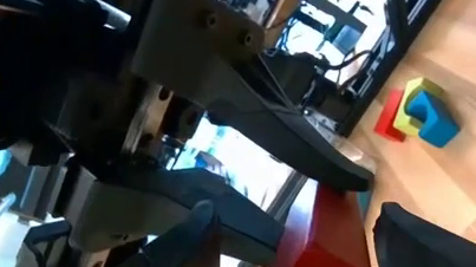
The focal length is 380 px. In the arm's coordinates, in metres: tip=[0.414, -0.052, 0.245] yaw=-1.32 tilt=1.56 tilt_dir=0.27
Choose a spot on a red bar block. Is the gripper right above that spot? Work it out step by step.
Red bar block: at (384, 129)
Going straight down, the gripper lands at: (296, 222)
Gap right in the image: about -0.002 m
Gap up in the image: about 0.365 m
Image right, in the arm's axes = (cos(yaw), sin(yaw)) = (cos(-1.32), sin(-1.32)) = (0.248, -0.969)
Image up, in the arm's axes = (-sin(yaw), cos(yaw)) = (0.969, 0.248)
Move = gap right * image right + gap up * image up = -0.002 * (0.248, -0.969) + 0.365 * (0.969, 0.248) = (0.353, 0.092) m
Target = tip + move = (0.414, -0.052) + (0.353, 0.092) = (0.767, 0.040) m
Distance to move = sqrt(0.353^2 + 0.092^2) = 0.365 m
Lined up (within 0.02 m)? 0.365 >= 0.02, so no
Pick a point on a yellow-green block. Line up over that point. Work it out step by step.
Yellow-green block: at (408, 123)
Going straight down, the gripper lands at: (296, 222)
Gap right in the image: about 0.020 m
Gap up in the image: about 0.325 m
Image right, in the arm's axes = (cos(yaw), sin(yaw)) = (cos(-1.32), sin(-1.32)) = (0.248, -0.969)
Image up, in the arm's axes = (-sin(yaw), cos(yaw)) = (0.969, 0.248)
Move = gap right * image right + gap up * image up = 0.020 * (0.248, -0.969) + 0.325 * (0.969, 0.248) = (0.320, 0.061) m
Target = tip + move = (0.414, -0.052) + (0.320, 0.061) = (0.734, 0.009) m
Distance to move = sqrt(0.320^2 + 0.061^2) = 0.326 m
Lined up to begin with (within 0.02 m)? 0.326 >= 0.02, so no
